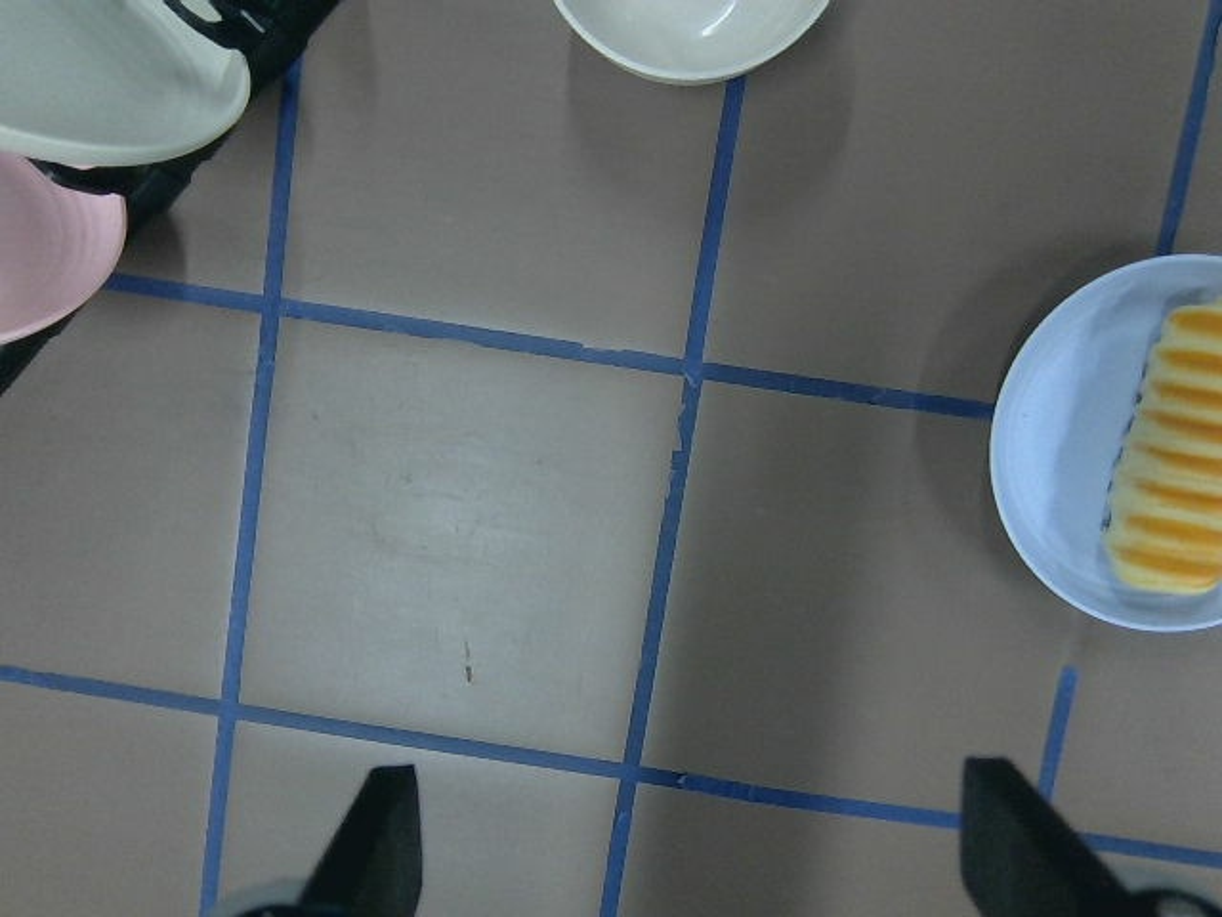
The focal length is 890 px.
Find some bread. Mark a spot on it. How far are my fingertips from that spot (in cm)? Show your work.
Where the fingertips would meet: pixel (684, 779), depth ≈ 16.0 cm
Bread: pixel (1175, 449), depth ≈ 45.8 cm
Forward = object depth − fingertip depth = 45.8 − 16.0 = 29.8 cm
Right of the fingertips ≈ 27.8 cm
Down from the fingertips ≈ -6.4 cm
Total distance = √(forward² + right² + down²) = √(29.8² + 27.8² + (-6.4)²) = 41.3 cm
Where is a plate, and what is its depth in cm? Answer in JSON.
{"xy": [1060, 440], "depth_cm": 49.3}
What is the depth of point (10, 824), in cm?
53.6
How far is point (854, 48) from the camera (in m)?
0.472
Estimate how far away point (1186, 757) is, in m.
0.516
